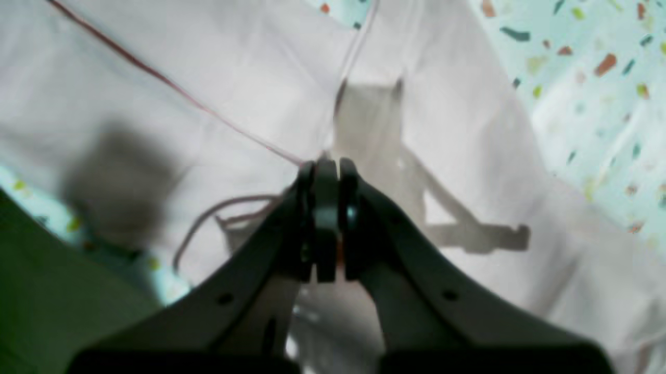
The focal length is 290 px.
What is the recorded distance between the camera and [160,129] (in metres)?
0.18

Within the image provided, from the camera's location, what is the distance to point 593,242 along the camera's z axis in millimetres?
195

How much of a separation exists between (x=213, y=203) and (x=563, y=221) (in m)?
0.24

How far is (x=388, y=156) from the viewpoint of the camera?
0.19 m

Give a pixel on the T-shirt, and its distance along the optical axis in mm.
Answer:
(208, 67), 179 mm

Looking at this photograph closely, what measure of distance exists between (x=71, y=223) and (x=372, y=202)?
0.679 ft

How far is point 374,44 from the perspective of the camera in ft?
0.60

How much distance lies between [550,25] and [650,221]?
154 mm

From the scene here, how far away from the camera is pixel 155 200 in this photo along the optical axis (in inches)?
7.24

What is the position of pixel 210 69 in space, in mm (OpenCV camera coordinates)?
(-78, -74, 179)

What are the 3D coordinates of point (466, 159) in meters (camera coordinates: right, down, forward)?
(0.088, -0.018, 0.188)

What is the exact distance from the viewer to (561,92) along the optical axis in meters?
0.19

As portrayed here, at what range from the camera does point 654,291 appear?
199 mm

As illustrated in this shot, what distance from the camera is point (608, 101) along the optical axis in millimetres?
191

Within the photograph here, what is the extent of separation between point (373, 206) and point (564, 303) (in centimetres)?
20.0
